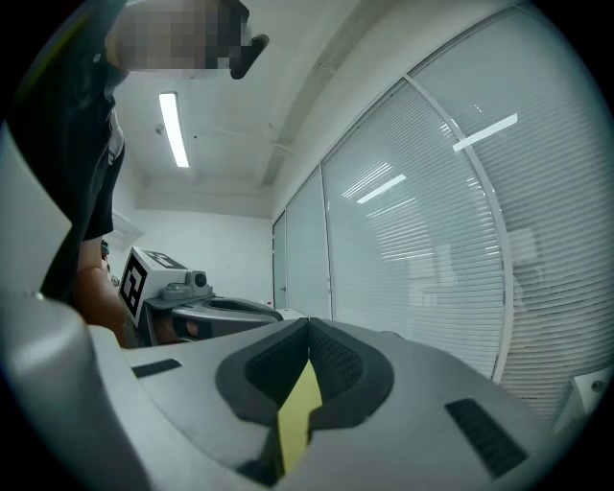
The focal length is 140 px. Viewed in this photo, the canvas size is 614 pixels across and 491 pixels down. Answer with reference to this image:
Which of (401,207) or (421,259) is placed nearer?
(421,259)

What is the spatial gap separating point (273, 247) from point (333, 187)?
2.111 metres

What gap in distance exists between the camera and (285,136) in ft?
7.047

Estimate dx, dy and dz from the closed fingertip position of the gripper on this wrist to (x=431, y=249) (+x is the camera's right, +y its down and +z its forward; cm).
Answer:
(55.7, -4.3, 43.5)

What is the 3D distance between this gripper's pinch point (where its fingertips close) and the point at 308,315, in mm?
1549

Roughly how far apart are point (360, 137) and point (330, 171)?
1.367 ft

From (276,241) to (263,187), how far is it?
1469 millimetres

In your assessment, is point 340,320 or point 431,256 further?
point 340,320

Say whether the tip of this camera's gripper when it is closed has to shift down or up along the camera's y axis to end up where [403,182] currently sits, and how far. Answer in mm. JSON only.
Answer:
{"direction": "up", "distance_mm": 402}

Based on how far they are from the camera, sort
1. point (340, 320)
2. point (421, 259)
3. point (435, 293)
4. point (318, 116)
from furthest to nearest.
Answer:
point (318, 116), point (340, 320), point (421, 259), point (435, 293)

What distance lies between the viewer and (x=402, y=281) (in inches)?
26.02

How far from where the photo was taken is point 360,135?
36.74 inches

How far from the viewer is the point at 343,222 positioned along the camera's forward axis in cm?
109.2

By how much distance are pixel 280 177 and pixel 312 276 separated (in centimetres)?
225.4

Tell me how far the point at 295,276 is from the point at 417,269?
4.856 ft

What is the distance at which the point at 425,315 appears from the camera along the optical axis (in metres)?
0.531

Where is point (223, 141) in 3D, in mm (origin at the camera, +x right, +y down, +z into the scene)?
(-1475, -1832, 1966)

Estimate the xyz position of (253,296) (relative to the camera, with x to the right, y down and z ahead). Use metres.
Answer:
(-1.102, 0.989, 2.738)

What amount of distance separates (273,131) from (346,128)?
4.812 feet

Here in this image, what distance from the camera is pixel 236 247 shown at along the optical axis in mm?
2767

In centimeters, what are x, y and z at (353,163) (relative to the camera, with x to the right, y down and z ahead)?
(34.6, -65.1, 100.8)

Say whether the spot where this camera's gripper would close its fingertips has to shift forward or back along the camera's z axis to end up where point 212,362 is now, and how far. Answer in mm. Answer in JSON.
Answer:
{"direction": "back", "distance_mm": 58}

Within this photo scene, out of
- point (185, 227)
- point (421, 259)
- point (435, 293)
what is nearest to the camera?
point (435, 293)

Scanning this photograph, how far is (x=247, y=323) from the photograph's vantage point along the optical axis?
113 mm

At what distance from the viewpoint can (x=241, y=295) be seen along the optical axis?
103.81 inches

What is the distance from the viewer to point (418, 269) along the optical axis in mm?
589
